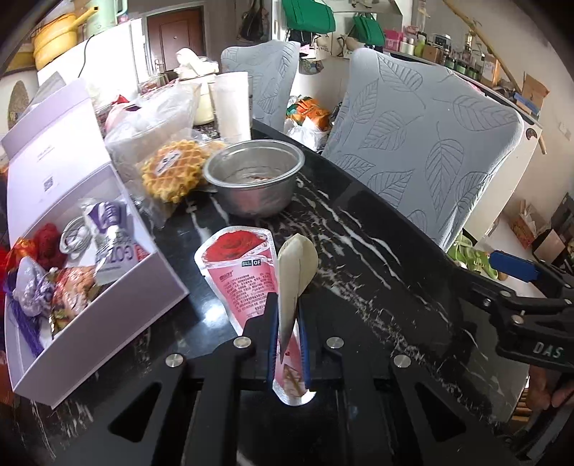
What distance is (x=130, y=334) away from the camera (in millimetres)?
134

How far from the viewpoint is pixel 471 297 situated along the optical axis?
163 mm

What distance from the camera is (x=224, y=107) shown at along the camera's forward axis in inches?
10.41

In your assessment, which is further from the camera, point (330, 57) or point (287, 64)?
point (330, 57)

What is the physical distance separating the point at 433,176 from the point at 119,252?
50.6 centimetres

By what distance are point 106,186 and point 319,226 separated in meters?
0.295

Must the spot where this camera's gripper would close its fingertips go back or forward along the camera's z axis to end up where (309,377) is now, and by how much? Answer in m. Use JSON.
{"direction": "back", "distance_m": 0.065}

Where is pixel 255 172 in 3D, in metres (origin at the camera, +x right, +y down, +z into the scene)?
(-0.035, -0.083, 0.250)

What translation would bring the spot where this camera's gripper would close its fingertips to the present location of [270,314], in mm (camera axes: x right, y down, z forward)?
(-7, -1, -30)

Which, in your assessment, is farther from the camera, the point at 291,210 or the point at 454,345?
the point at 291,210

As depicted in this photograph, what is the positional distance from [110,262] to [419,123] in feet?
1.797

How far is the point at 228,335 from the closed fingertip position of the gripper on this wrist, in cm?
5.7

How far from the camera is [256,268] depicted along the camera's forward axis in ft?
0.554

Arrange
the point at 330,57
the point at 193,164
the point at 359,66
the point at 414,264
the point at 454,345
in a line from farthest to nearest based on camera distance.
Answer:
the point at 330,57
the point at 359,66
the point at 193,164
the point at 414,264
the point at 454,345

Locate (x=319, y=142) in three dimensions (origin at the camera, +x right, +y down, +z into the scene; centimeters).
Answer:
(27.4, -82.1, 166.6)

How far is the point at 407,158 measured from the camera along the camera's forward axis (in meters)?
0.391

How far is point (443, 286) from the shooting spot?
0.173 m

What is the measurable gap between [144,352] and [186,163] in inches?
7.87

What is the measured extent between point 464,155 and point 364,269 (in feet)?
1.150

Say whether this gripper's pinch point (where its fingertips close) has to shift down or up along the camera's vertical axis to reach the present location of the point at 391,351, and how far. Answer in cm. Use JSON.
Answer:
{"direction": "down", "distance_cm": 4.8}

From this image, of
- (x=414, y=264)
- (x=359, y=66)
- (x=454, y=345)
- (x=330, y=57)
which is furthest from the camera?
(x=330, y=57)

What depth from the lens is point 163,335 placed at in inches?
5.67

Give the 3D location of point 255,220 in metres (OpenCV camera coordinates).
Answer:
(-0.031, -0.022, 0.224)

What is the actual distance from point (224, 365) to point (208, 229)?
0.560 feet

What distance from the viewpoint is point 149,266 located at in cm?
12.5

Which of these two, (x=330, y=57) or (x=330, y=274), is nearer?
(x=330, y=274)

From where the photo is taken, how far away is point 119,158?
22.0 cm
